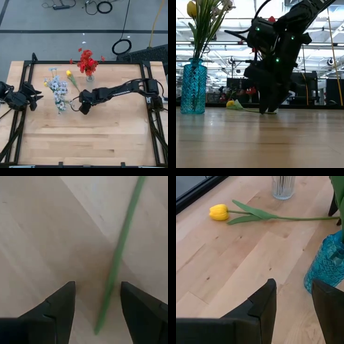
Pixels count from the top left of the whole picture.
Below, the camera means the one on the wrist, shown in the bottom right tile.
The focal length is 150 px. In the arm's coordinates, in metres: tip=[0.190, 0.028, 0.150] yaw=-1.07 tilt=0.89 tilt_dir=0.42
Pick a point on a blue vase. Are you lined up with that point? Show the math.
Blue vase: at (333, 267)
Where the gripper would land if it went straight down: (275, 324)
Gap right in the picture ≈ 0.067 m
Gap up in the picture ≈ 0.054 m
Picture right, in the arm's axes = (cos(yaw), sin(yaw)) = (cos(-1.07), sin(-1.07)) = (0.480, -0.877)
Picture up, in the arm's axes = (-sin(yaw), cos(yaw)) = (0.877, 0.480)
Move = gap right × picture right + gap up × picture up = 0.067 × (0.480, -0.877) + 0.054 × (0.877, 0.480) = (0.080, -0.033) m
Target = tip + move = (0.190, 0.028) + (0.080, -0.033) = (0.270, -0.005) m
Length of the move = √(0.080² + (-0.033)²) = 0.087 m
Lined up (within 0.02 m)? 0.087 ≥ 0.02, so no
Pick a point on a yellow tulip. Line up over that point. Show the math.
Yellow tulip: at (269, 215)
Where the gripper would land if it went straight down: (275, 324)
Gap right in the picture ≈ -0.019 m
Gap up in the picture ≈ 0.237 m
Picture right, in the arm's axes = (cos(yaw), sin(yaw)) = (cos(-1.07), sin(-1.07)) = (0.480, -0.877)
Picture up, in the arm's axes = (-sin(yaw), cos(yaw)) = (0.877, 0.480)
Move = gap right × picture right + gap up × picture up = -0.019 × (0.480, -0.877) + 0.237 × (0.877, 0.480) = (0.199, 0.130) m
Target = tip + move = (0.190, 0.028) + (0.199, 0.130) = (0.389, 0.158) m
Length of the move = √(0.199² + 0.130²) = 0.238 m
Lined up before moving (within 0.02 m)? 0.238 ≥ 0.02, so no
